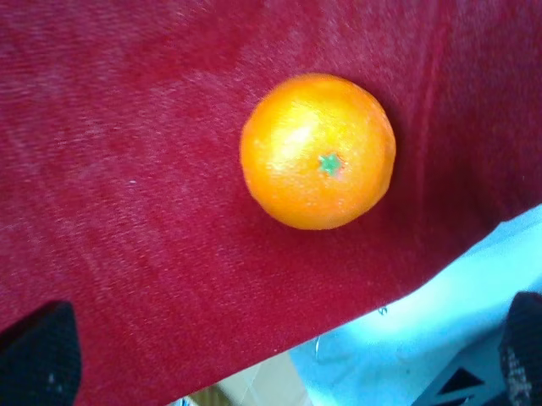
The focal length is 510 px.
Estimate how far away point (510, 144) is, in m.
0.29
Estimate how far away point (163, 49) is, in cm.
25.1
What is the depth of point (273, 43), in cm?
25.8
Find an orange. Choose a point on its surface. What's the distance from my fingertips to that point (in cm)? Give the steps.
Where the fingertips would meet: at (289, 331), depth ≈ 12.4 cm
Orange: at (318, 139), depth ≈ 21.8 cm
Forward = object depth − fingertip depth = 21.8 − 12.4 = 9.4 cm
Right of the fingertips ≈ 1.5 cm
Down from the fingertips ≈ -5.8 cm
Straight-line distance = √(forward² + right² + down²) = √(9.4² + 1.5² + (-5.8)²) = 11.1 cm
